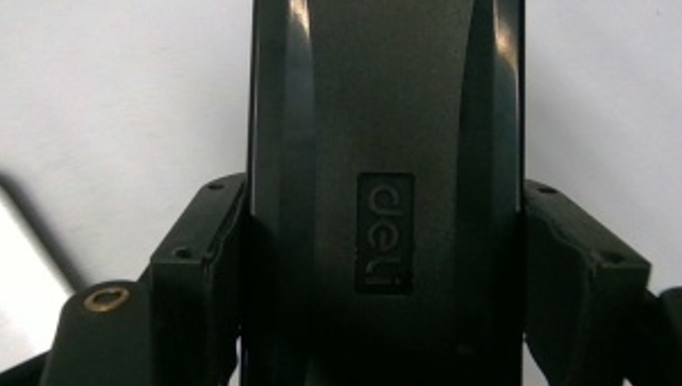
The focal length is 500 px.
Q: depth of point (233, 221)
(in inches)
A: It's roughly 2.9in from the lens.
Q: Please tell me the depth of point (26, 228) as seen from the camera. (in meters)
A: It's roughly 0.156m from the lens.
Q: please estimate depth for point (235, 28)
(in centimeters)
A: Looks like 17.5cm.
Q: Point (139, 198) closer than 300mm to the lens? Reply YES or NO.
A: YES
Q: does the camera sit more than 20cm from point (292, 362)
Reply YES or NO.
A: NO
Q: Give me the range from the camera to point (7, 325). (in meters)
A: Depth: 0.149m.
